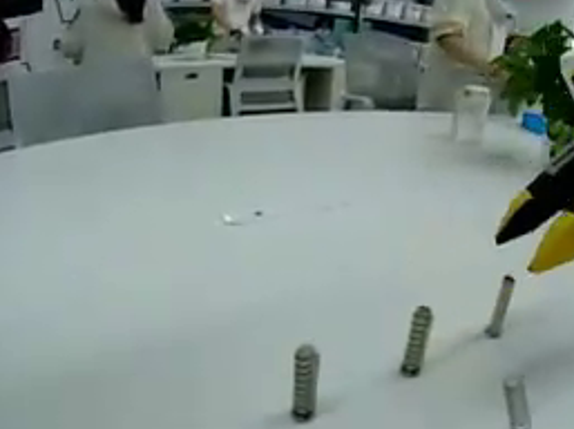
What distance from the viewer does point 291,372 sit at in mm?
339

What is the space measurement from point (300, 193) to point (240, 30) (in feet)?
13.029

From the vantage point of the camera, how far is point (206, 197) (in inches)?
26.26

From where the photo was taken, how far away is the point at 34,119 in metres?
1.110

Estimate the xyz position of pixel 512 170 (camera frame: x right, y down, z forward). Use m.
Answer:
(0.470, -0.105, 0.918)

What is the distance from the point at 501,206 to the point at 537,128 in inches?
36.32

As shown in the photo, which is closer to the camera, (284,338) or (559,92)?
(284,338)

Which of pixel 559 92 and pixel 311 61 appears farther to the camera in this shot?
pixel 311 61

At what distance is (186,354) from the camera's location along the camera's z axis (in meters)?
0.356

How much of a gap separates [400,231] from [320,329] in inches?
9.44

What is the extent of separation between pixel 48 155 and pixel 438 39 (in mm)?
1385

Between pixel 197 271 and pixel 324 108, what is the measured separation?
2.872 m

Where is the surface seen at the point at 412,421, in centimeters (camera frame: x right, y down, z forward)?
(8.3, 14.0, 29.1)

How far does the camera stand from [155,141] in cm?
97.9

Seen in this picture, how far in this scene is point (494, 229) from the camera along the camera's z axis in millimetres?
613

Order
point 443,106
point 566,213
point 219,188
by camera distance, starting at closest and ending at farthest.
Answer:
point 566,213, point 219,188, point 443,106

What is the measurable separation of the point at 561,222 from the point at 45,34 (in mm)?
5853

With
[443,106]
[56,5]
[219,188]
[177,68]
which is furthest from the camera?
[56,5]

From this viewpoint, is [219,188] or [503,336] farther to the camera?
[219,188]

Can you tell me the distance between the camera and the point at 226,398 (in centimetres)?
31.2

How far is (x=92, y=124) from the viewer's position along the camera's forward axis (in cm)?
123.1

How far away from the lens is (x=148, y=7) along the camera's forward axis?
7.511ft

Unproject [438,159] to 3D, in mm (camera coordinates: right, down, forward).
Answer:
(305, -118, 929)
